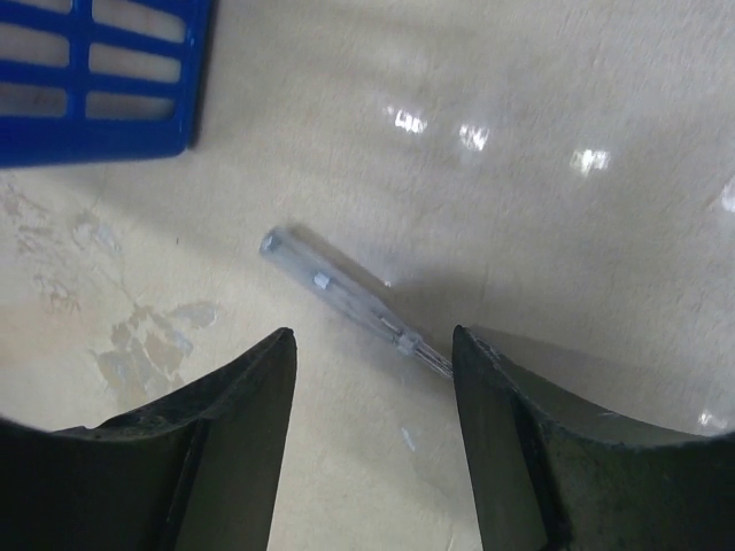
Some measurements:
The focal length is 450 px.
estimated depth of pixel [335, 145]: 16.3 centimetres
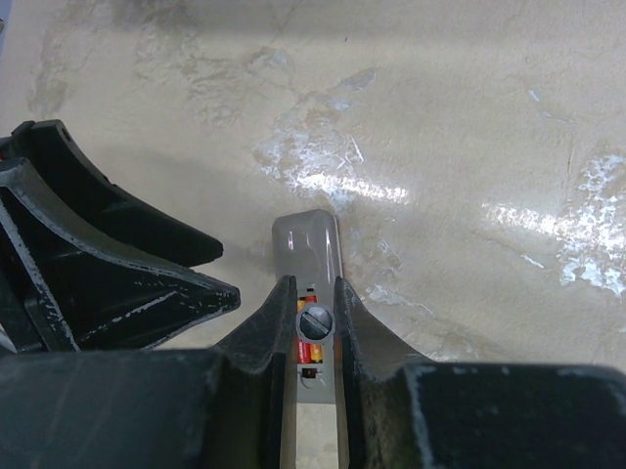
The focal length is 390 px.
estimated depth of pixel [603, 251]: 20.6 centimetres
